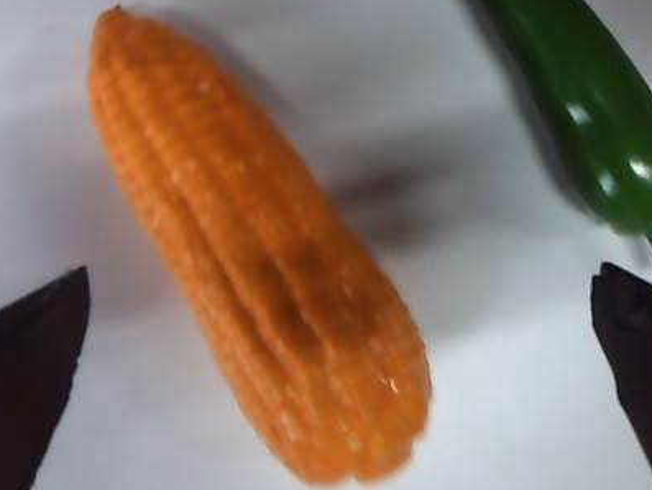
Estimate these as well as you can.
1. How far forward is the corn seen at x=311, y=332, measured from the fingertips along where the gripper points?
Roughly 0.022 m.
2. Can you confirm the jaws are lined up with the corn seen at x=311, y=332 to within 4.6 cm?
yes
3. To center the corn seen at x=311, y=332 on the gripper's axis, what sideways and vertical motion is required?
Left 0.007 m, then down 0.024 m.
